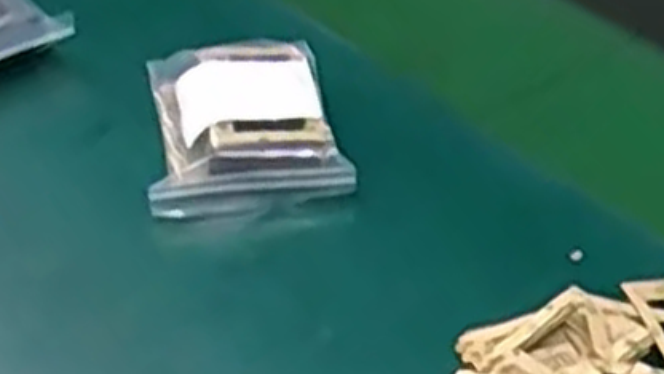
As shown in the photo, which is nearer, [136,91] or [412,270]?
[412,270]

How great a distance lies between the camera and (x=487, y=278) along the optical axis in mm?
483

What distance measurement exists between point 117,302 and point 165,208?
47 mm

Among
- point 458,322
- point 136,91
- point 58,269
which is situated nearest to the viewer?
point 458,322

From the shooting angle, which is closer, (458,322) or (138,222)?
(458,322)

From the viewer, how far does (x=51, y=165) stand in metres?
0.556

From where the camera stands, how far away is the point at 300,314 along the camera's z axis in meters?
0.479

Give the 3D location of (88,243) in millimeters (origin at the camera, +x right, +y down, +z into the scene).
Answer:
(-107, 25, 521)

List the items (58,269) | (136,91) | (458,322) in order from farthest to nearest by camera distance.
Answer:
(136,91) > (58,269) > (458,322)

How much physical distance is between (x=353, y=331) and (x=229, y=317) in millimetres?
51

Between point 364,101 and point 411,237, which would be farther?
point 364,101

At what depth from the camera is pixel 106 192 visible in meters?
0.535

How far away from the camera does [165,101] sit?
566 millimetres

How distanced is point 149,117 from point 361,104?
4.06 inches

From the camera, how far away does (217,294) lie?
48.6cm

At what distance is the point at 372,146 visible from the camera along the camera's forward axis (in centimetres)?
53.7

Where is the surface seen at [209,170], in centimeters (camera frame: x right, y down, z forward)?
(-5.4, -0.7, 51.9)

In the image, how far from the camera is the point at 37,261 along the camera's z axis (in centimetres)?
51.8

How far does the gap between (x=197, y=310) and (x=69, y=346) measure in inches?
2.09

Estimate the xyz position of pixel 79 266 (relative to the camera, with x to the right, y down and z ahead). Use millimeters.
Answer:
(-110, 34, 513)

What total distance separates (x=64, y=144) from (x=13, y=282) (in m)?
0.084

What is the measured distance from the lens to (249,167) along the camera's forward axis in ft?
1.706

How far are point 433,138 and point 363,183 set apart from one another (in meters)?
0.049
